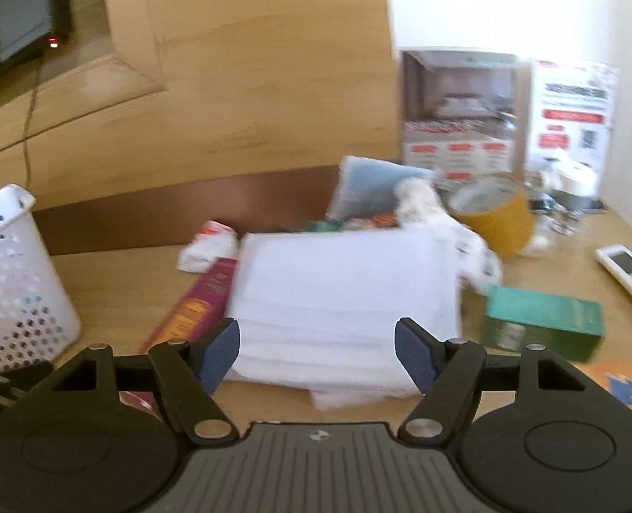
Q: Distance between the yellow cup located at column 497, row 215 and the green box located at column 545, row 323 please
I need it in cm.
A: 11.6 centimetres
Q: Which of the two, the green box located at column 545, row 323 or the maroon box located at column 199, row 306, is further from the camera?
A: the maroon box
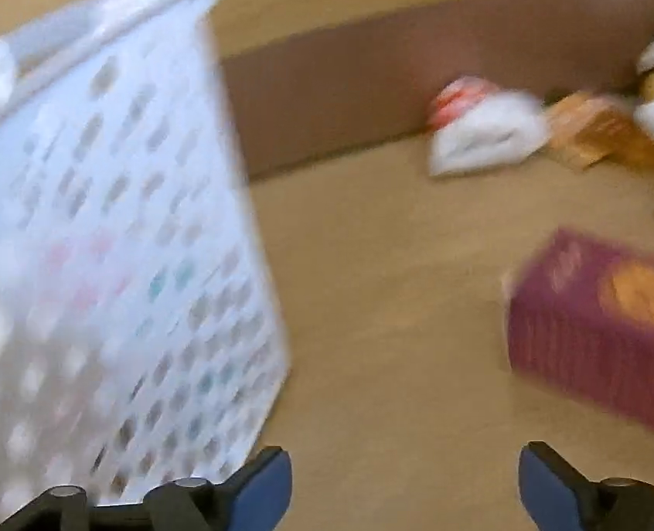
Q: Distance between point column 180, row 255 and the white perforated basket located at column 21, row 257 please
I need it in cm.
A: 6.1 centimetres
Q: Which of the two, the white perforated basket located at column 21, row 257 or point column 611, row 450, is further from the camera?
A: point column 611, row 450
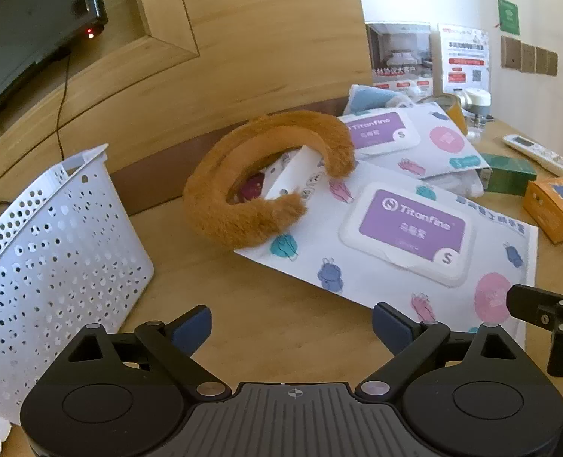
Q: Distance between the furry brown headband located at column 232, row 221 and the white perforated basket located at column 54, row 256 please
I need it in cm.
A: 16.3 centimetres
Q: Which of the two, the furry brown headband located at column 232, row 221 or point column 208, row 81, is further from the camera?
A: point column 208, row 81
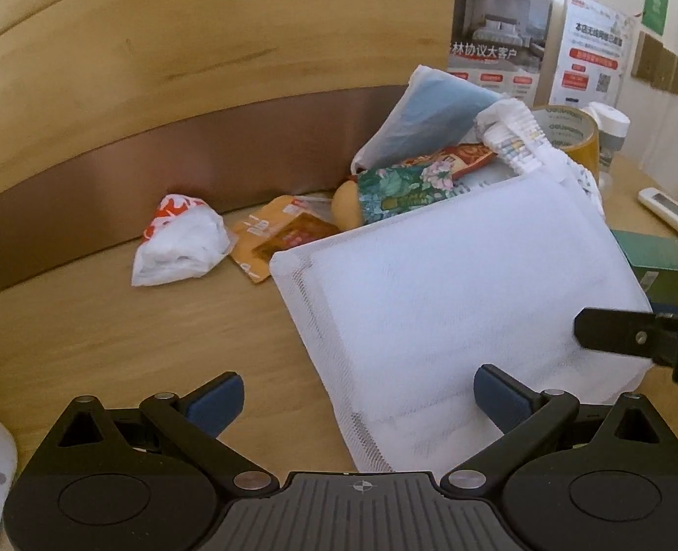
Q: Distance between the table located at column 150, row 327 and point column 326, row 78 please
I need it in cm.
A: 21.1 centimetres
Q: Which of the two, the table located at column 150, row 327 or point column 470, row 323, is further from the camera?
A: the table located at column 150, row 327
